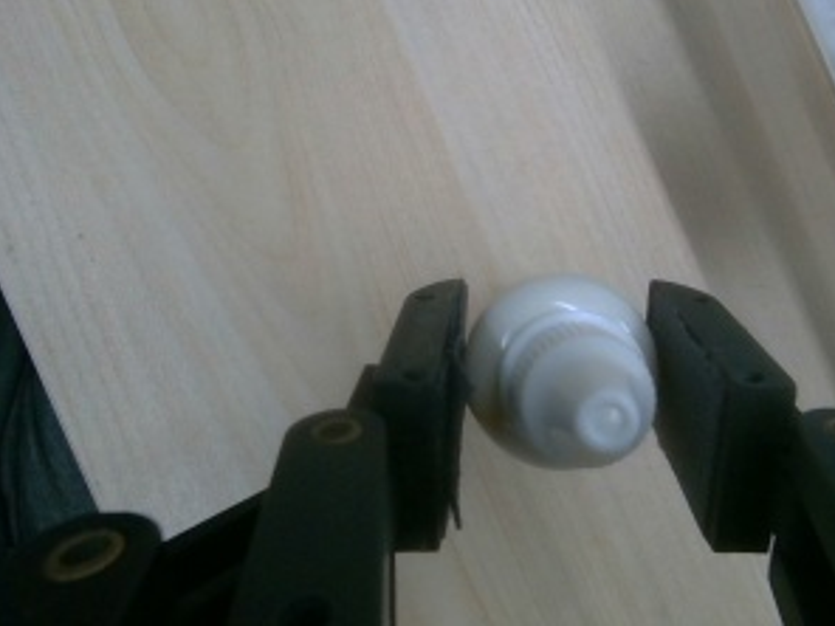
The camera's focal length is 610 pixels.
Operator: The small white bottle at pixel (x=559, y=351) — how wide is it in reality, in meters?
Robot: 0.028 m
